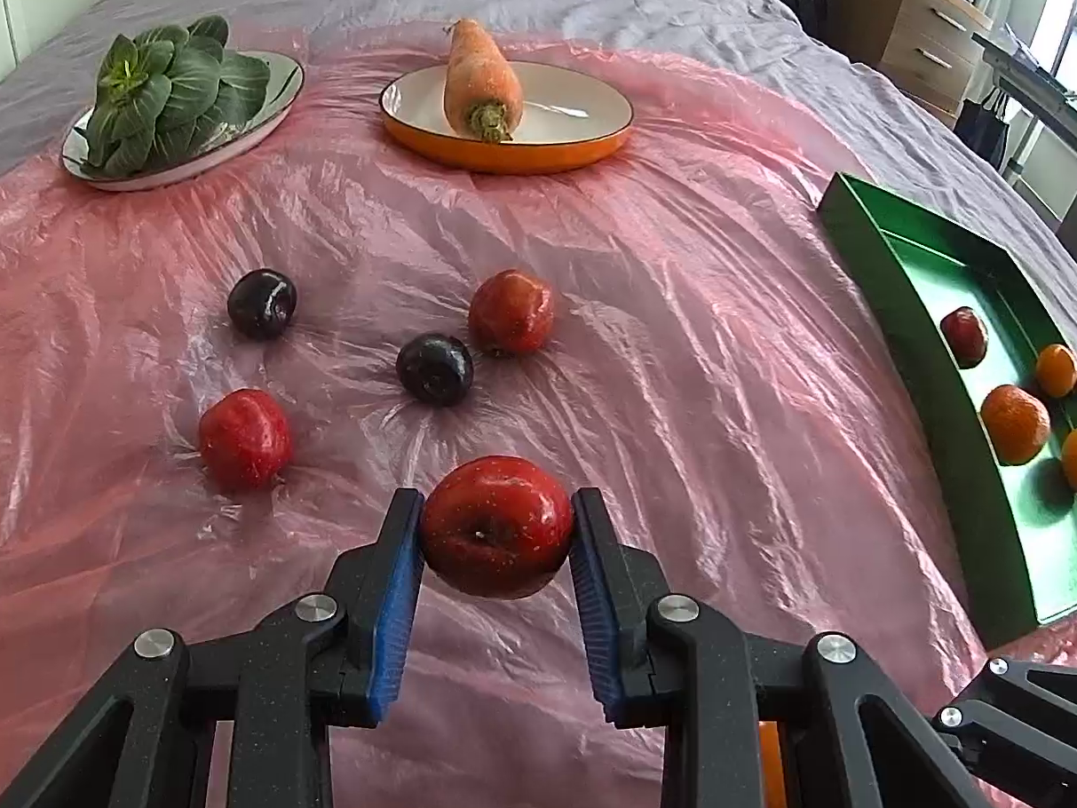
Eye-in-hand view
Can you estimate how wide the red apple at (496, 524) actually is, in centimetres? 2.9
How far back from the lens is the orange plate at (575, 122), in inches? 13.5
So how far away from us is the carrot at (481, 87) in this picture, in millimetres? 290
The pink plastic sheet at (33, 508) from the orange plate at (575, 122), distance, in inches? 14.6
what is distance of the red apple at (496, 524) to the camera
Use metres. 0.099
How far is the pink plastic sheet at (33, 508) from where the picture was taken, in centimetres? 13.7
